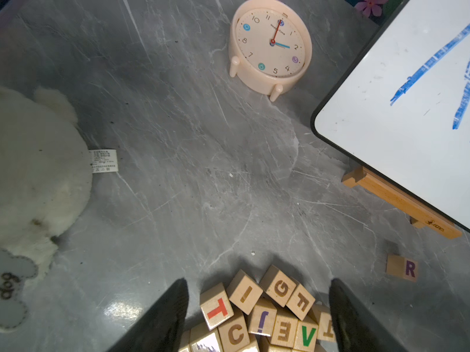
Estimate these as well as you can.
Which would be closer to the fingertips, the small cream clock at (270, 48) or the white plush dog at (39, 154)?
The white plush dog
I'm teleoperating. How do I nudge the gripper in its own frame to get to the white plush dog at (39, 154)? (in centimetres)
Left 16.9 cm, then up 3.5 cm, then forward 7.9 cm
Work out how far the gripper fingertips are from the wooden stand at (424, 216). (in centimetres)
31.1 cm
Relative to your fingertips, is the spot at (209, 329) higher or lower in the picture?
Lower
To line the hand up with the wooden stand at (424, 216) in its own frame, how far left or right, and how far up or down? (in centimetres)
Right 24.2 cm, then down 9.3 cm
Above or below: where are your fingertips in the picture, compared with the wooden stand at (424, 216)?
Below
